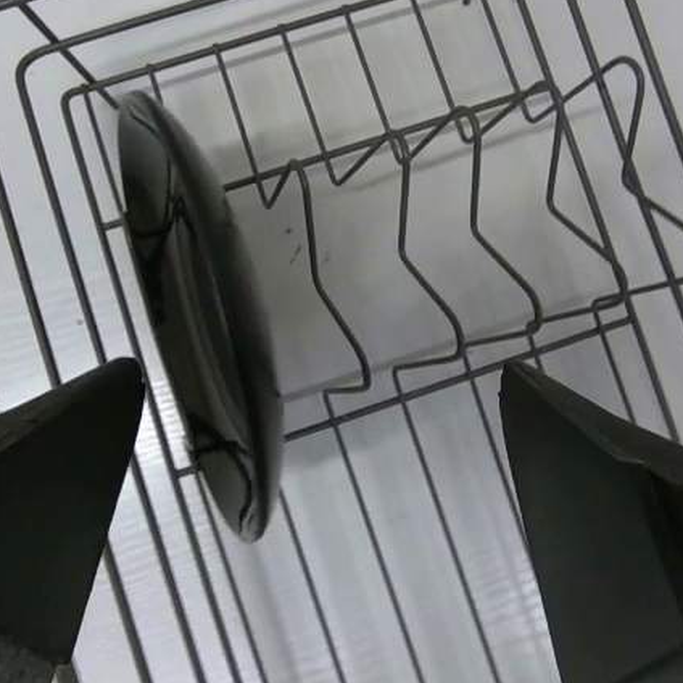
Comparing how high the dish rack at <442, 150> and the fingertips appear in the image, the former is higher.
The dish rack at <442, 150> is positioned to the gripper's right.
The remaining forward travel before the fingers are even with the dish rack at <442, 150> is 0.163 m.
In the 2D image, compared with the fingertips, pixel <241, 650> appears lower.
